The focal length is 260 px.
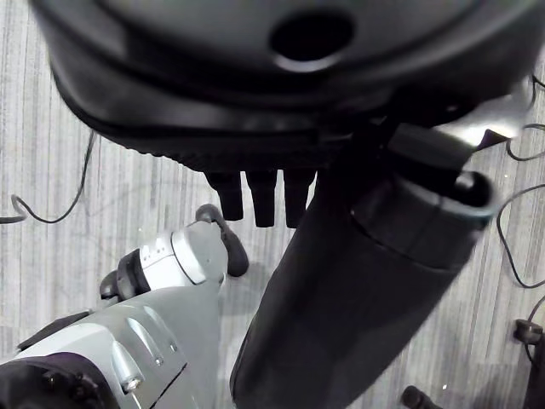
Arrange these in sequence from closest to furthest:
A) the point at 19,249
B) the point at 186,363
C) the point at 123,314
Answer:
1. the point at 123,314
2. the point at 186,363
3. the point at 19,249

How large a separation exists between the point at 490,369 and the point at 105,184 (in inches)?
45.75

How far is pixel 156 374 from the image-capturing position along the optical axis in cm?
16.5

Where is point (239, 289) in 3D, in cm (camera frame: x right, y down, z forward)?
(-11.2, 18.7, 65.6)

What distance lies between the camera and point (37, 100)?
1.815 ft

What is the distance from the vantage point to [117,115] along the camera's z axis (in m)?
0.057

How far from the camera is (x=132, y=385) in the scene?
0.465 feet

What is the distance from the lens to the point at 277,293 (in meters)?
0.085

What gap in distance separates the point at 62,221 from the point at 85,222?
0.174 feet

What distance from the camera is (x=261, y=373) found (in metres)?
0.094

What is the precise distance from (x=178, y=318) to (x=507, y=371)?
100.7 cm

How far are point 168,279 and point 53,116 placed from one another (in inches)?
21.23

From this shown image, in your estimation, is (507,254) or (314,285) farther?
(507,254)

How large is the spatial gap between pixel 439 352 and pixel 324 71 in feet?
2.979

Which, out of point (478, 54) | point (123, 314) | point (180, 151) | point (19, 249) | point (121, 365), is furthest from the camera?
point (19, 249)

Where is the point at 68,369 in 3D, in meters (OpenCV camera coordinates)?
(-0.094, 0.067, 0.112)

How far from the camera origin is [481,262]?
26.75 inches

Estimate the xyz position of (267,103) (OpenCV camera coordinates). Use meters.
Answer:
(-0.003, -0.024, 0.054)

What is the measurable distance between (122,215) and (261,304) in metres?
0.629

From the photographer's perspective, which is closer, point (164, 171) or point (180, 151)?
point (180, 151)

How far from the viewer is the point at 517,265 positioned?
68.8 centimetres

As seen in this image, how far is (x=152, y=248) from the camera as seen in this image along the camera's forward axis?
0.307 meters

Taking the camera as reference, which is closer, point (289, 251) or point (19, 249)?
point (289, 251)
